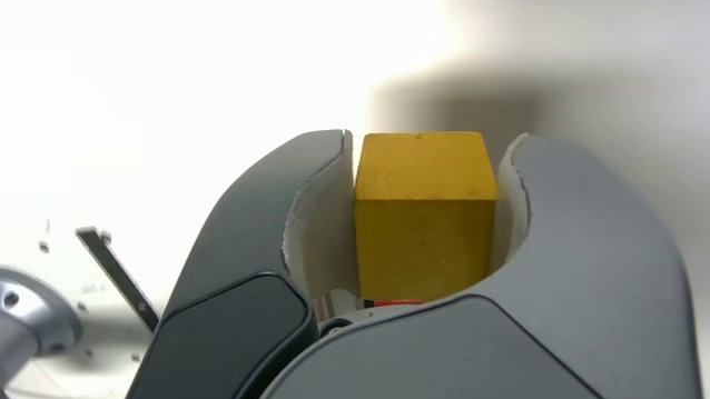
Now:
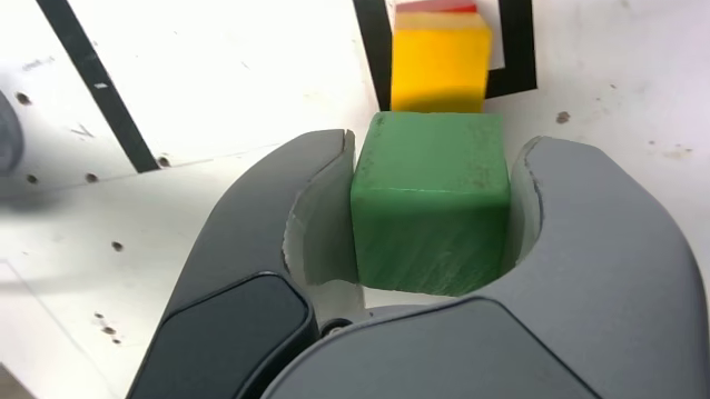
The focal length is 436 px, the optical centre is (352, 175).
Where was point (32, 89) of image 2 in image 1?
[89, 302]
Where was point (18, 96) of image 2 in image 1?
[78, 306]
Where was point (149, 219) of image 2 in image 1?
hidden
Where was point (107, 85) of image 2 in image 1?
[146, 307]
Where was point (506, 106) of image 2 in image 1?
hidden
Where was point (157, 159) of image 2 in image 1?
hidden
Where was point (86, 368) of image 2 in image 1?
out of view
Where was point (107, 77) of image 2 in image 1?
[146, 302]
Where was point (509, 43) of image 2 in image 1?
hidden
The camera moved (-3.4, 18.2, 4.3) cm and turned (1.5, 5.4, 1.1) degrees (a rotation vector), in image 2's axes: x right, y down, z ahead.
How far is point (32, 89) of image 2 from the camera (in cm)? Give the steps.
In image 1: (89, 302)
Lens distortion: small
Without the rotation = (89, 302) rotated by (-1.5, -5.4, -1.1) degrees = (30, 329)
Parallax in y = 329 - 89 = 240 px
Pixels from centre = 329 - 175 = 154 px
Depth = (focal length * move down - pixels from centre * move ahead) / parallax = (436 * 18.2 - 154 * 4.3) / 240 = (7935.2 - 662.2) / 240 = 7273 / 240 = 30.3 cm
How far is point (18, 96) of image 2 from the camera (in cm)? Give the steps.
In image 1: (78, 306)
Lens distortion: small
Without the rotation = (78, 306) rotated by (-1.5, -5.4, -1.1) degrees = (17, 334)
Parallax in y = 334 - 96 = 238 px
Pixels from centre = 334 - 175 = 159 px
Depth = (focal length * move down - pixels from centre * move ahead) / parallax = (436 * 18.2 - 159 * 4.3) / 238 = (7935.2 - 683.7) / 238 = 7251.5 / 238 = 30.5 cm
